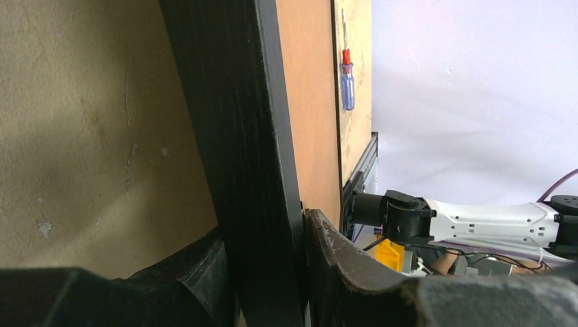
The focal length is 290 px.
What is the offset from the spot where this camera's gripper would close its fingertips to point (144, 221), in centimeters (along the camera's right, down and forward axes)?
(-8.0, 0.8, 2.3)

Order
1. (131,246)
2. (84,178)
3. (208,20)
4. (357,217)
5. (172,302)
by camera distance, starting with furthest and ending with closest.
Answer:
(357,217) → (131,246) → (84,178) → (208,20) → (172,302)

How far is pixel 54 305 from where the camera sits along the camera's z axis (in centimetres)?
3.2

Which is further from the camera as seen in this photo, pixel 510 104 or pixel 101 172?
pixel 510 104

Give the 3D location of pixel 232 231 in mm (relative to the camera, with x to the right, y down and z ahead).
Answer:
(-21, 22, 100)

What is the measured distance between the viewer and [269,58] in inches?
3.32

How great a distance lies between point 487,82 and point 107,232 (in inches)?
29.31

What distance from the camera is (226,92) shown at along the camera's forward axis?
0.08 m

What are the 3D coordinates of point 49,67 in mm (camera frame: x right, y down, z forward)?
(-103, -42, 122)

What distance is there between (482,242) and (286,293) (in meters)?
0.51

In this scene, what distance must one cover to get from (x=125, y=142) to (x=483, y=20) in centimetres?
70.8

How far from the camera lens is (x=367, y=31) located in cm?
62.8

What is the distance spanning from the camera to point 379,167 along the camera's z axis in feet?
2.77

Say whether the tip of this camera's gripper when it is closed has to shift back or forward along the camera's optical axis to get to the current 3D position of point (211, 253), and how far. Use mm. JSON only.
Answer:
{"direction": "back", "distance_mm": 60}

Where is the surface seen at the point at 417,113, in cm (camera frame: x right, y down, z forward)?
(31.0, -13.3, 73.0)

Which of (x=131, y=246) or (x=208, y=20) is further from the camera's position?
(x=131, y=246)

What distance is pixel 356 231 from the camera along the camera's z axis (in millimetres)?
630

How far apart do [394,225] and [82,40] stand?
0.51 meters

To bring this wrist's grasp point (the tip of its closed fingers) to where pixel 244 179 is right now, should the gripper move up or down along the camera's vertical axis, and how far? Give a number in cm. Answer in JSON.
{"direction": "up", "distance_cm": 2.1}

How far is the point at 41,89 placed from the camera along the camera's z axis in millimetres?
120

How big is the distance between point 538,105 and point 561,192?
0.21 m

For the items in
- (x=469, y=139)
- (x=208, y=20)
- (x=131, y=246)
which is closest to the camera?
(x=208, y=20)

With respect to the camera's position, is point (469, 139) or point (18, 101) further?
point (469, 139)

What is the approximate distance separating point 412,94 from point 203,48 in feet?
2.37

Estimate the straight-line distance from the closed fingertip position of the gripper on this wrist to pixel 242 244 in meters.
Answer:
0.05

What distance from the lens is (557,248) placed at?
1.534 feet

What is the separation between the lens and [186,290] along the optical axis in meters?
0.06
